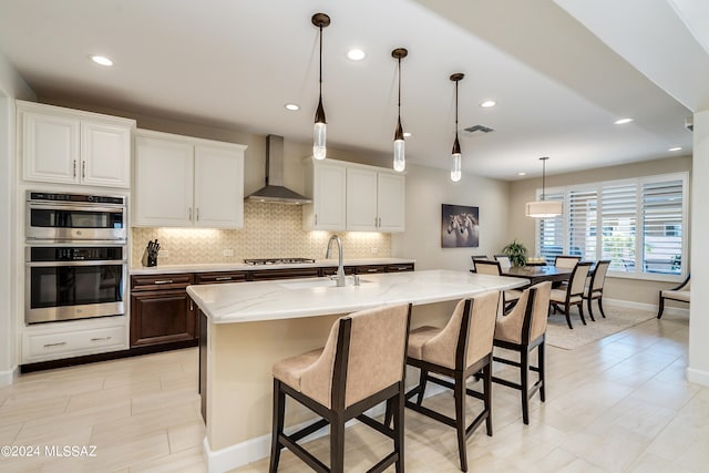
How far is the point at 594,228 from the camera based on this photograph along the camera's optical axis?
6.93 meters

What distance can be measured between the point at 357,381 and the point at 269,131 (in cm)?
393

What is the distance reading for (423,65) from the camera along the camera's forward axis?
2.85 m

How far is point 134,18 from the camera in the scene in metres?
2.28

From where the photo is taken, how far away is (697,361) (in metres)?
3.18

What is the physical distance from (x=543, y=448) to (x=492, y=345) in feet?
2.20

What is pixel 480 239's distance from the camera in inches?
309

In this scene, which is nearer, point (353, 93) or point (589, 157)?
point (353, 93)

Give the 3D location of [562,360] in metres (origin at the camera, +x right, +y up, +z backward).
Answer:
(2.24, -1.34, -3.73)

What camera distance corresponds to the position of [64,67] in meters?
2.94

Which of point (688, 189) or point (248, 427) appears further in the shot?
point (688, 189)

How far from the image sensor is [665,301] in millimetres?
6023

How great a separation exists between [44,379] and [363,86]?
394cm

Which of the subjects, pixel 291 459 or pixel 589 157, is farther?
pixel 589 157

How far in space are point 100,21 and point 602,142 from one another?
5.99 meters

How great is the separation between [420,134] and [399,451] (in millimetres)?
3961

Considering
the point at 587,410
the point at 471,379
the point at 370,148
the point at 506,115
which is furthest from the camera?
the point at 370,148

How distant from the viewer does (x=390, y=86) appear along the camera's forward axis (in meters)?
3.26

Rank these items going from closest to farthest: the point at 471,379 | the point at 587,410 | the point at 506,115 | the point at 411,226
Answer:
the point at 587,410, the point at 471,379, the point at 506,115, the point at 411,226

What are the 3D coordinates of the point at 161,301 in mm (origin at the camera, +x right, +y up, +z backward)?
(-2112, -714, -3773)

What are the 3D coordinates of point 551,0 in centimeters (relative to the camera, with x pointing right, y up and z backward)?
(109, 130, -191)

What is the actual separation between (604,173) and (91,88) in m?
8.30

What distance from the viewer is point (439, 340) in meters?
2.05
